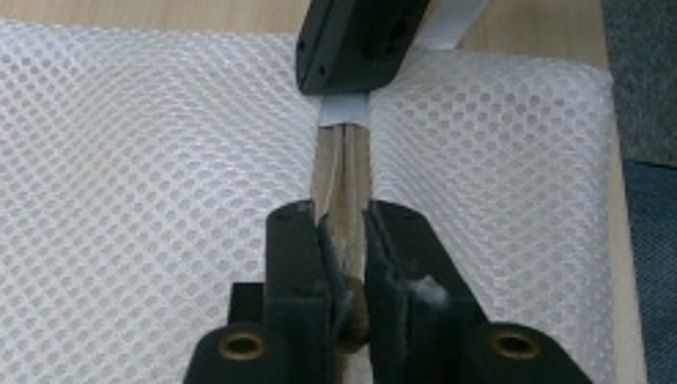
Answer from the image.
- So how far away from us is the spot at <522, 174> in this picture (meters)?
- 0.157 meters
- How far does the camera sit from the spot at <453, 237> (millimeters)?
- 148 millimeters
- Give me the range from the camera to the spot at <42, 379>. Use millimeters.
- 131 millimeters
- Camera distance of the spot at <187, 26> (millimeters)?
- 187 millimeters
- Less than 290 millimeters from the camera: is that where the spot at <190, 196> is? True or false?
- true
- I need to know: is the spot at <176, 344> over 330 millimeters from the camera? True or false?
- false
